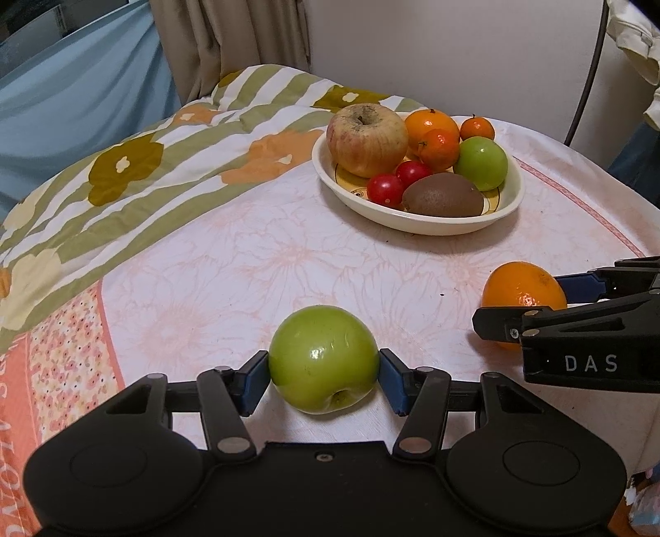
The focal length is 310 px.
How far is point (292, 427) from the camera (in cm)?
15.6
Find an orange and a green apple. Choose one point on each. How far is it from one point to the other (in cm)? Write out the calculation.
Orange: pixel (516, 282), depth ~ 15.1 cm
Green apple: pixel (324, 362), depth ~ 12.5 cm
Offset across the image ~ 11.4 cm
Depth offset = 15.1 - 12.5 = 2.6 cm
Total distance = sqrt(offset across the image**2 + depth offset**2) = sqrt(11.4**2 + 2.6**2) = 11.7 cm
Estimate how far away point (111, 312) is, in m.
0.210
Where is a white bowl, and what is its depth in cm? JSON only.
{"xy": [512, 191], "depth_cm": 23.0}
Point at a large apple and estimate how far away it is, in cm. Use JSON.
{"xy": [367, 136], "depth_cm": 22.8}
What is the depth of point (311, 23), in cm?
99.1
